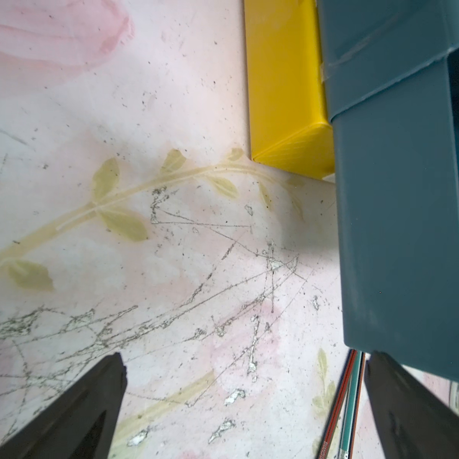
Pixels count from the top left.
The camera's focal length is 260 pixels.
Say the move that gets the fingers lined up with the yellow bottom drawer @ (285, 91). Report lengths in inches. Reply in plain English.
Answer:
Needs 1.1 inches to the right and 3.3 inches up to point at the yellow bottom drawer.
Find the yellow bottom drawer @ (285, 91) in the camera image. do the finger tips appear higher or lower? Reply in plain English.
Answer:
In the camera image, the finger tips appear lower than the yellow bottom drawer @ (285, 91).
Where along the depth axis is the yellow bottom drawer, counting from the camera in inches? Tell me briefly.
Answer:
7.5 inches.
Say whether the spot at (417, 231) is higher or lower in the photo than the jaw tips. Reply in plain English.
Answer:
In the photo, the spot at (417, 231) appears higher than the jaw tips.
